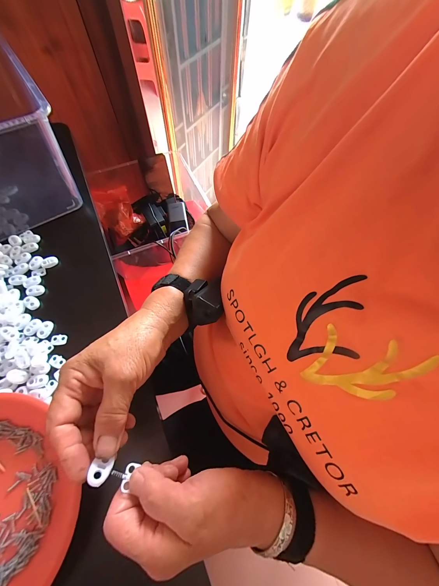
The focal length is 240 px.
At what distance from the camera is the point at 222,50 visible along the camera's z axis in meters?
0.699

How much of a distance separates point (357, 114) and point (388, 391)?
0.167m

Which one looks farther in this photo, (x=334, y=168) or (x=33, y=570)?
(x=33, y=570)

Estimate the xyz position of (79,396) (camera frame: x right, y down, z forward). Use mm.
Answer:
(-112, 82, 190)

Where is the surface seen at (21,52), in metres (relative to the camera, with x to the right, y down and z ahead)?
(-0.379, -0.460, 0.453)

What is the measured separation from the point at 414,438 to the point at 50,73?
80.2 cm

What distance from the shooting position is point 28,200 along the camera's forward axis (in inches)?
15.17

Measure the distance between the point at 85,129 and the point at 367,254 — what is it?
801 mm

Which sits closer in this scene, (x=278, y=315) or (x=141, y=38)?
(x=278, y=315)

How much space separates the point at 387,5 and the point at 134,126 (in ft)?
2.879

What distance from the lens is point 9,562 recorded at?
214 millimetres

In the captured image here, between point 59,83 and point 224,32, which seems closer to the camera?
point 59,83

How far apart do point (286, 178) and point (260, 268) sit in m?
0.070

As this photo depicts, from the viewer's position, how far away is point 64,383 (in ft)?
0.614

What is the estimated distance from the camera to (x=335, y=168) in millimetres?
149

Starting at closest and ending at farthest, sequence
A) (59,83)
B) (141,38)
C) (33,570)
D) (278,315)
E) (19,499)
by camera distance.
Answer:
(278,315) < (33,570) < (19,499) < (59,83) < (141,38)

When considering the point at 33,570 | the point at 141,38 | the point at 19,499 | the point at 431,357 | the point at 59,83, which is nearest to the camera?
the point at 431,357

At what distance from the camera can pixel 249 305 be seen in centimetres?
20.4

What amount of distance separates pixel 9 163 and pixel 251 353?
0.575 m

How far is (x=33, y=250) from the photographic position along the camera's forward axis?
0.358 metres

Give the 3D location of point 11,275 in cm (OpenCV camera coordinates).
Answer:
(-29.9, -2.5, 34.0)

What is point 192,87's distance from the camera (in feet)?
2.257

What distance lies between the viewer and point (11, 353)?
28.8 cm
